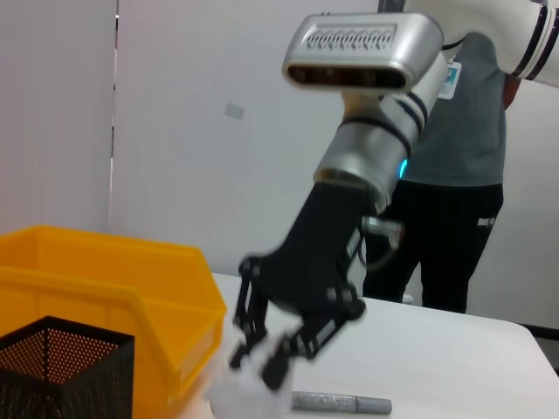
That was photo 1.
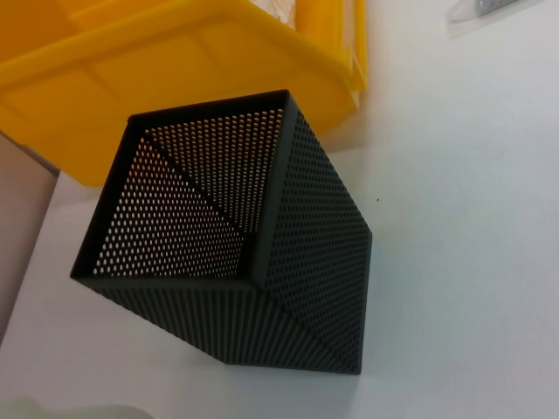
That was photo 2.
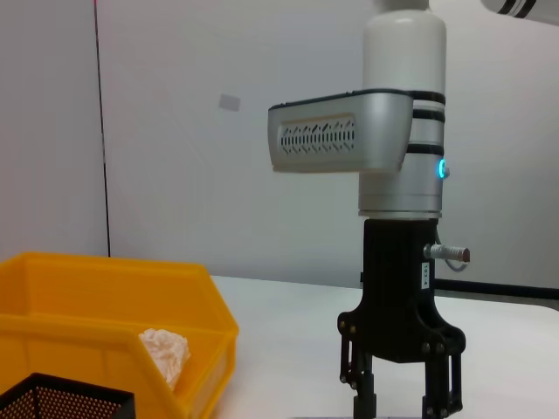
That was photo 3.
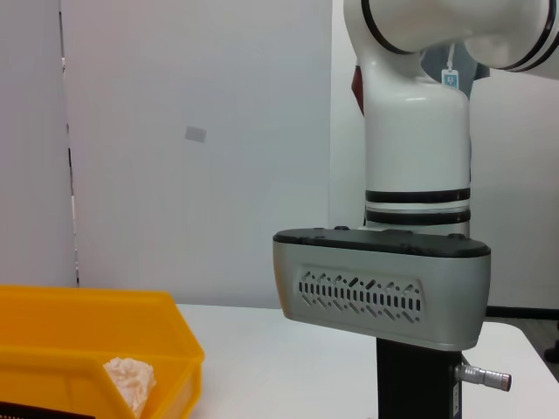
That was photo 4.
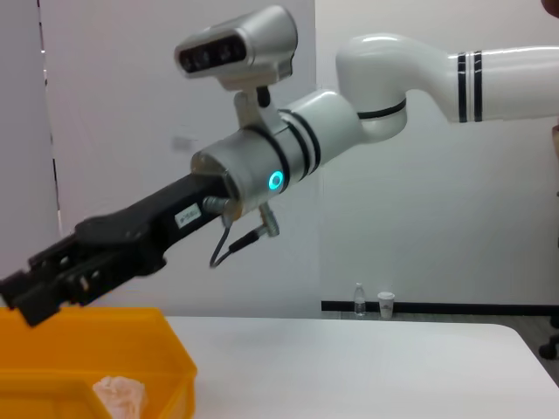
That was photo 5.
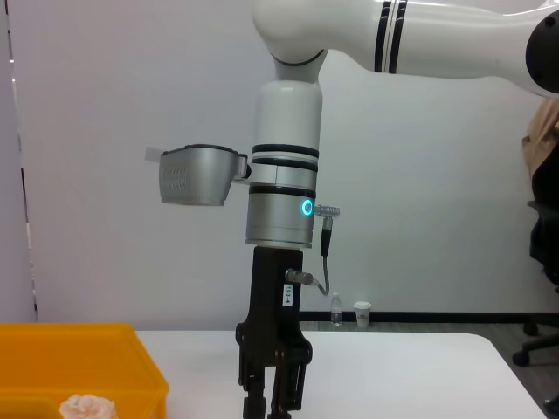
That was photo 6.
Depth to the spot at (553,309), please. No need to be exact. Roughly 2621mm.
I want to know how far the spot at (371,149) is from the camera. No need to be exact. Maybe 2373mm.
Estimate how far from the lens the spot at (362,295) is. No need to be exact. It's roughly 2690mm from the lens.
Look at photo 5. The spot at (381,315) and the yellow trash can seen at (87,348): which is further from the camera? The more distant is the spot at (381,315).
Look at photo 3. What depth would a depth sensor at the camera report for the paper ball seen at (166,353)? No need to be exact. It's 480mm away.
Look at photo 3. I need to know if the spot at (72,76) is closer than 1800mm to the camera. yes
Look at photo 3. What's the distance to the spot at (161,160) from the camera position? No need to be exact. I'd say 812mm.
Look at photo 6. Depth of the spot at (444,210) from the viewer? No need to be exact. Estimated at 2473mm.
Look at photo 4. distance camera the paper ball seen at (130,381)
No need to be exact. That's 488mm.
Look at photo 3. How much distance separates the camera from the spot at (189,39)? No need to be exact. It's about 760mm away.
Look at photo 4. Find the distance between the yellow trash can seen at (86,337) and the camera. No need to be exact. Roughly 512mm from the viewpoint.
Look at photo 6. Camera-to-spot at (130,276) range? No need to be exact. It's 813mm away.
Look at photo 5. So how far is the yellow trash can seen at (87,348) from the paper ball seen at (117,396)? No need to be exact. roughly 55mm
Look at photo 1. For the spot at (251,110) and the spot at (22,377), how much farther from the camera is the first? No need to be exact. Around 539mm, I think.
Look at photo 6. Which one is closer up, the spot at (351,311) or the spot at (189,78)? the spot at (189,78)
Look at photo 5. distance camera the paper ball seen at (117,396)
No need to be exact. It's 477mm away.
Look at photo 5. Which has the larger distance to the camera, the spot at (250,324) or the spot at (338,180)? That's the spot at (338,180).
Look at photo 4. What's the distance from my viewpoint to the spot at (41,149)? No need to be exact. Its depth is about 736mm.
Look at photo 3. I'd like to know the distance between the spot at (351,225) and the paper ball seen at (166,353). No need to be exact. 393mm or so.
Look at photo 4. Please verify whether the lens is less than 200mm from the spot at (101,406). no
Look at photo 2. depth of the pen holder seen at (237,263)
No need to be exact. 278mm, roughly.
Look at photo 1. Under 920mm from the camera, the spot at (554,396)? yes
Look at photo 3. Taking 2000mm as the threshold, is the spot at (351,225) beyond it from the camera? no
